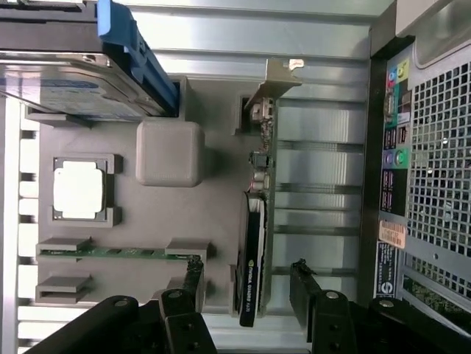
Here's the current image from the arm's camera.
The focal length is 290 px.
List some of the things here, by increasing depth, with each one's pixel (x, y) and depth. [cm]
1. hard drive: [88, 60]; 12.1 cm
2. gray plastic block: [168, 153]; 12.6 cm
3. gray plastic block: [185, 113]; 22.6 cm
4. gray plastic block: [54, 120]; 23.0 cm
5. gray plastic block: [232, 290]; 23.4 cm
6. gray plastic block: [63, 290]; 24.6 cm
7. gray plastic block: [54, 243]; 24.7 cm
8. green RAM stick: [90, 251]; 25.1 cm
9. gray plastic block: [176, 246]; 25.4 cm
10. gray plastic block: [111, 164]; 25.5 cm
11. gray plastic block: [113, 215]; 25.7 cm

